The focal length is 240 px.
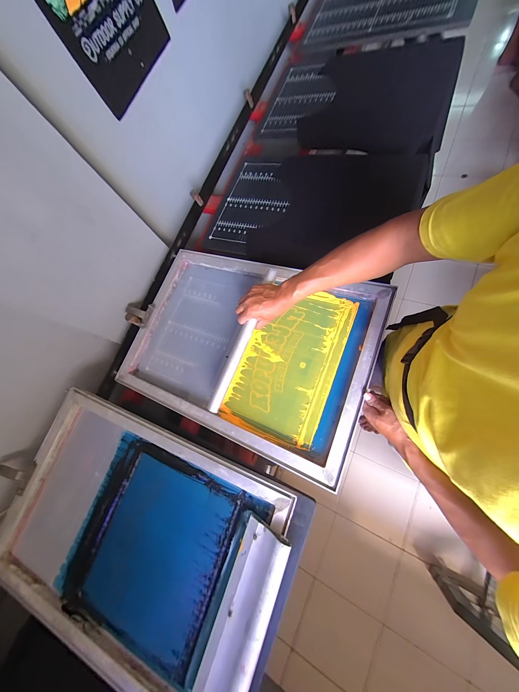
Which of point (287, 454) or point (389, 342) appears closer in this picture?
point (287, 454)

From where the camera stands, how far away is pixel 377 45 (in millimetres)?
799

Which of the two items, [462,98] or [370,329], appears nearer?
[370,329]

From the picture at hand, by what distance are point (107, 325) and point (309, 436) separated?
0.658 metres

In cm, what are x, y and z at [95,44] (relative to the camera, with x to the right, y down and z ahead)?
(-38.9, -71.6, 56.4)

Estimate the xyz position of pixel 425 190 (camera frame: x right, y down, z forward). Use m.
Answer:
(0.524, -0.489, 0.749)

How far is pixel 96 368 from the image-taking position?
0.770 m

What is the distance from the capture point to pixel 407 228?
0.356m

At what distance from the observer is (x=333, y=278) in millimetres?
450

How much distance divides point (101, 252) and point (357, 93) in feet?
3.534

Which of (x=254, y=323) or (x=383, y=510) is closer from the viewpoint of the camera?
(x=254, y=323)

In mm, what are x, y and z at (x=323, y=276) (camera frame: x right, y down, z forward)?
(123, -133, 453)

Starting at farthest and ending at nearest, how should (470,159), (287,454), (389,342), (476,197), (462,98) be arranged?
(462,98), (470,159), (389,342), (287,454), (476,197)

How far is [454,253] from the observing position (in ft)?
1.005

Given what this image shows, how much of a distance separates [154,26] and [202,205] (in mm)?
459

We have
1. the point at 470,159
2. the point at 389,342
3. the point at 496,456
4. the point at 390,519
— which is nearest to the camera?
the point at 496,456

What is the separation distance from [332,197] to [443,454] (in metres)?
0.843

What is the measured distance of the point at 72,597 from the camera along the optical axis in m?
0.537

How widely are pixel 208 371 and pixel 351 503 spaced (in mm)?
1006

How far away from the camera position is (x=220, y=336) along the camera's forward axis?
0.678 metres

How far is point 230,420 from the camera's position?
59.1cm

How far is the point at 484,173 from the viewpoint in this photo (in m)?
1.265

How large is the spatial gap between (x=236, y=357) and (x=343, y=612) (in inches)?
51.98
